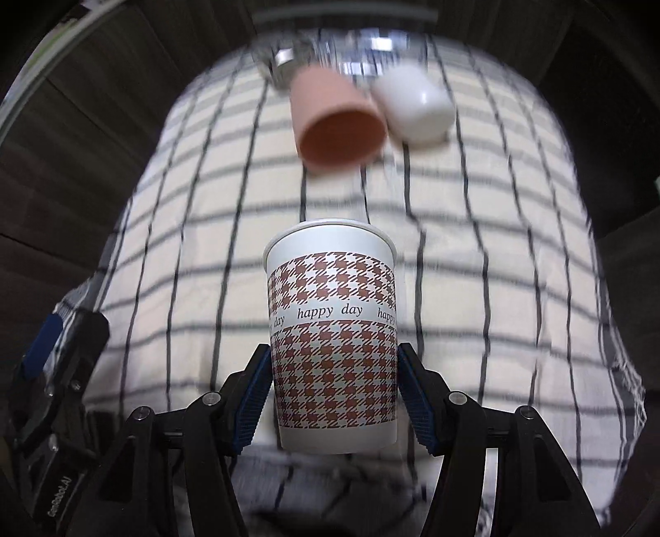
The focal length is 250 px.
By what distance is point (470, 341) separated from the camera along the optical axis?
0.176m

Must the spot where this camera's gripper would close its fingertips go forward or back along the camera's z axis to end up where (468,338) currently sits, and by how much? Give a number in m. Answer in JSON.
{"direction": "forward", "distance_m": 0.047}

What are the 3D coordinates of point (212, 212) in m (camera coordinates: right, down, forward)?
(-0.116, -0.069, 0.217)

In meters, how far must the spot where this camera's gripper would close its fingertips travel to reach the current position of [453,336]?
0.104

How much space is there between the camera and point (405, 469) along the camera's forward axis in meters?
0.162

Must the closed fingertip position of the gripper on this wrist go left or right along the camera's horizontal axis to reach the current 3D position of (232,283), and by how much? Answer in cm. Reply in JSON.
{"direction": "left", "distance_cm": 8.6}

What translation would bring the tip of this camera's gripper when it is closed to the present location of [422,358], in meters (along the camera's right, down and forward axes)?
(0.066, 0.019, 0.049)

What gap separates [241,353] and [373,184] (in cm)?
18.0

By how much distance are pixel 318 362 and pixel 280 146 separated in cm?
22.0

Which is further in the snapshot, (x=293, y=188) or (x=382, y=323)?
(x=293, y=188)

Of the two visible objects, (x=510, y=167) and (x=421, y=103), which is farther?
(x=510, y=167)

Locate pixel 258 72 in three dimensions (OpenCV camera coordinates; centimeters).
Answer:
(-10.6, -29.8, 25.4)

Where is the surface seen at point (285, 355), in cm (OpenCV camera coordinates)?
(-1.9, 2.8, 9.6)

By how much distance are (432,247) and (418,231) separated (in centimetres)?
1.7

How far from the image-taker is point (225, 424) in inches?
2.63

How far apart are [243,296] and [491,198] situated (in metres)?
0.238

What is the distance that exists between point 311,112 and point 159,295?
213mm

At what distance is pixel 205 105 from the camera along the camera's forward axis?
25.2cm

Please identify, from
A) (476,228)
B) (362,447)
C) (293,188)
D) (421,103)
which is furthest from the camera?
(293,188)

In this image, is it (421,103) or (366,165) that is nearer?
(421,103)

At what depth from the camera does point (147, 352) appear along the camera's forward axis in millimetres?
198

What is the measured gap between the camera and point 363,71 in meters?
0.212

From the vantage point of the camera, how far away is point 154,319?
20.4 centimetres

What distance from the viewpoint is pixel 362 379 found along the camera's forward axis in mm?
88

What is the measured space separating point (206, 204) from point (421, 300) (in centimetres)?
21.6

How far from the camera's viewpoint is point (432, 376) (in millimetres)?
87

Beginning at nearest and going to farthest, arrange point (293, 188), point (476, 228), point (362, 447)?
point (362, 447)
point (476, 228)
point (293, 188)
